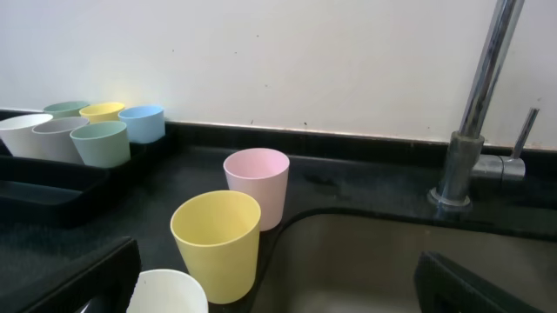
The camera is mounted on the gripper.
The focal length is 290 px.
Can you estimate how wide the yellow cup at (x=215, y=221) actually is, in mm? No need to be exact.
66
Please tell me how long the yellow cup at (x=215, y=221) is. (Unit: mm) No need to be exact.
101
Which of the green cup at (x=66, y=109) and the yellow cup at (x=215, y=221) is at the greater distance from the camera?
green cup
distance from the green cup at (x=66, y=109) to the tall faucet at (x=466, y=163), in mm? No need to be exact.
701
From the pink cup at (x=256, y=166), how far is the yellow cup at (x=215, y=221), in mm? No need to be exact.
99
